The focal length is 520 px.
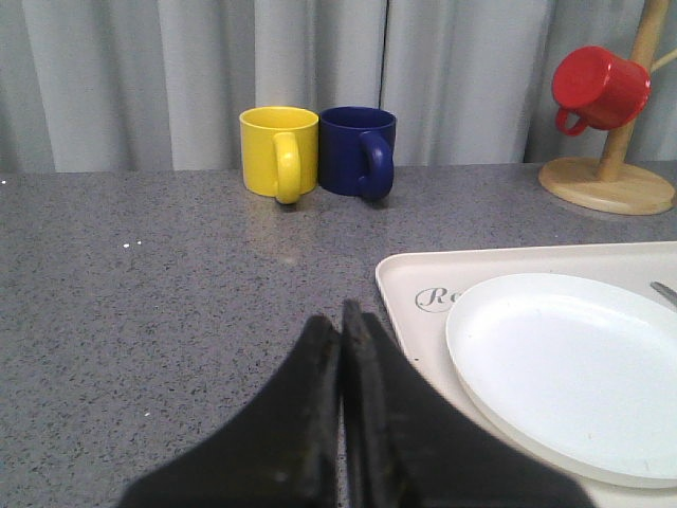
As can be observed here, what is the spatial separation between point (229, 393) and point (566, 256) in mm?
325

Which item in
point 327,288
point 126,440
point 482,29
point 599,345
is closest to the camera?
point 126,440

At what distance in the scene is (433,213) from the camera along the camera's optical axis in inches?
22.13

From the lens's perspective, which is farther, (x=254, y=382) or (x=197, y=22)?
(x=197, y=22)

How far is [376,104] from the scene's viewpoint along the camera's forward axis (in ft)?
2.099

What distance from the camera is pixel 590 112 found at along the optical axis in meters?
0.527

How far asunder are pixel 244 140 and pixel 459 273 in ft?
0.907

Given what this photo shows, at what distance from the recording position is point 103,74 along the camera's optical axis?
59.8 cm

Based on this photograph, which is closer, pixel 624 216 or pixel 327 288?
pixel 327 288

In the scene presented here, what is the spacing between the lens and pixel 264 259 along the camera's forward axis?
0.467 meters

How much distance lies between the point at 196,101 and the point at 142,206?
0.146 metres

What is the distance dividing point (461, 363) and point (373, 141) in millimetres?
270

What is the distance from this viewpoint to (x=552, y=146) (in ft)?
2.340

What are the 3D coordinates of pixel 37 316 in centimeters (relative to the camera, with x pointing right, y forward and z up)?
(-22.3, 38.7, -6.4)

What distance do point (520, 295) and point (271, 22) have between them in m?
0.397

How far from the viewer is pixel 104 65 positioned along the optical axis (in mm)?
595

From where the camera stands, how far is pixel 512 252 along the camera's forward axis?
47.1 cm

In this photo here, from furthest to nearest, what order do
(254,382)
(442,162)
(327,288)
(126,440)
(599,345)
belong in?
(442,162), (327,288), (599,345), (254,382), (126,440)

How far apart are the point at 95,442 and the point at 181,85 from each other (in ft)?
1.387

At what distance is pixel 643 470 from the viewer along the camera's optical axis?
0.282m

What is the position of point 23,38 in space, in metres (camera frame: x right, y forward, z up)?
(-0.351, 0.581, 0.213)

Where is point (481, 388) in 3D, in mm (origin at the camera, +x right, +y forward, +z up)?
(91, 333, -101)

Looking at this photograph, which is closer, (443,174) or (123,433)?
(123,433)
